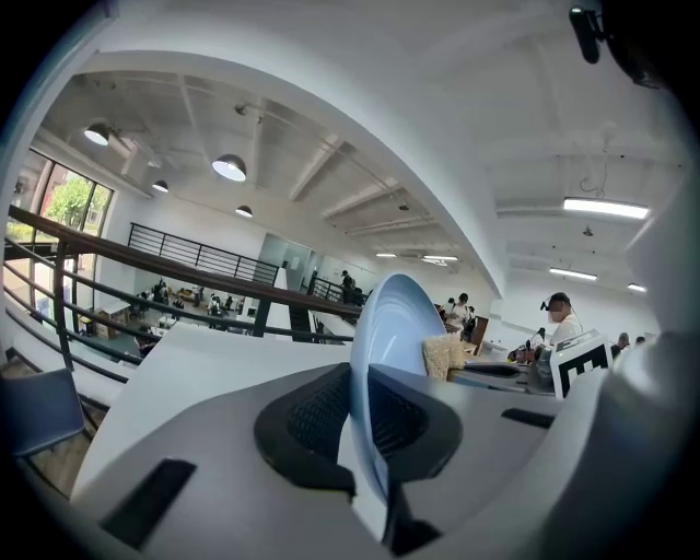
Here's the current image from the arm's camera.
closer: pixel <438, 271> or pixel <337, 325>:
pixel <337, 325>
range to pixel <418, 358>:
0.186 m
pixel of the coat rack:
no coat rack in this image
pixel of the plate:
<385, 328>
